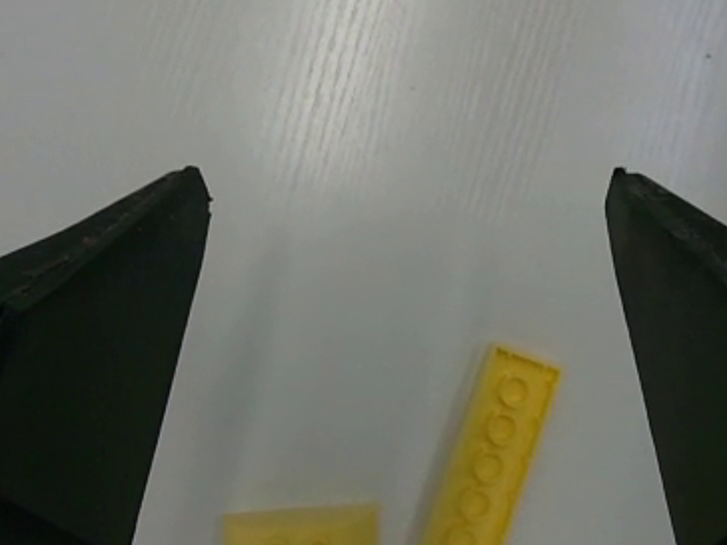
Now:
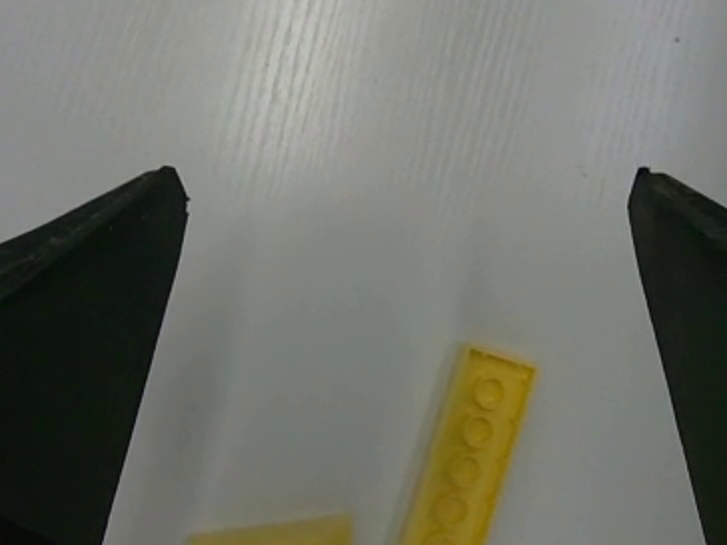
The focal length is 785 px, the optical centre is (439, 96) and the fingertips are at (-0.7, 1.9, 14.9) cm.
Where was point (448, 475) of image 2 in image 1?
[472, 470]
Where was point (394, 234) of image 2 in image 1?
[426, 235]
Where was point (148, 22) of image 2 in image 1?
[202, 27]
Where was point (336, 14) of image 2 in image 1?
[378, 24]
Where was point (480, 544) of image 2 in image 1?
[501, 538]
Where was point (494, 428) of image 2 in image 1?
[518, 426]
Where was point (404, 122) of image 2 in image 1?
[439, 128]
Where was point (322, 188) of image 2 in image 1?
[359, 189]
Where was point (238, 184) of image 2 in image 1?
[281, 182]
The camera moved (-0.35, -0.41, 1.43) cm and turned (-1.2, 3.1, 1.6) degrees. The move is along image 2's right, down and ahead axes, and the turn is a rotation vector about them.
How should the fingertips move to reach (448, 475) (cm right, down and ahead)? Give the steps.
Same point in image 1: (472, 470)
Lens distortion: small
With the camera's turn undone = (472, 470) rotated by (1.2, -3.1, -1.6) degrees = (439, 449)
Disparity in y = 449 − 475 = -26 px
Pixels from centre = 449 − 96 = 353 px
Depth = (focal length × move down − pixels from centre × move ahead) ÷ disparity = (785 × (-0.41) − 353 × 1.43) ÷ (-26) = (-321.85 − 504.79) ÷ (-26) = -826.64 ÷ (-26) = 31.8 cm
Right of the camera ≈ 0.4 cm
Down from the camera ≈ 15.5 cm
Offset = (right, down, depth) − fingertips = (0.4, 15.5, 31.8) − (-0.7, 1.9, 14.9) = (1.1, 13.6, 16.9) cm
Would closing now pinch that exact spot? no
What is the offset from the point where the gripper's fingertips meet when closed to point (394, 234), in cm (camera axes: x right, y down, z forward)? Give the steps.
Same point in image 1: (426, 235)
Lens distortion: small
With the camera's turn undone = (426, 235) rotated by (1.2, -3.1, -1.6) degrees = (387, 219)
Disparity in y = 219 − 234 = -15 px
Pixels from centre = 219 − 96 = 123 px
Depth = (focal length × move down − pixels from centre × move ahead) ÷ disparity = (785 × (-0.41) − 123 × 1.43) ÷ (-15) = (-321.85 − 175.89) ÷ (-15) = -497.74 ÷ (-15) = 33.2 cm
Right of the camera = (x − centre x) × depth ÷ focal length = (394 − 439) × 33.2 ÷ 785 = -1.9 cm
Down from the camera = (y − centre y) × depth ÷ focal length = (234 − 96) × 33.2 ÷ 785 = 5.8 cm
Offset = (right, down, depth) − fingertips = (-1.9, 5.8, 33.2) − (-0.7, 1.9, 14.9) = (-1.2, 3.9, 18.3) cm
Would closing now pinch that exact spot? no
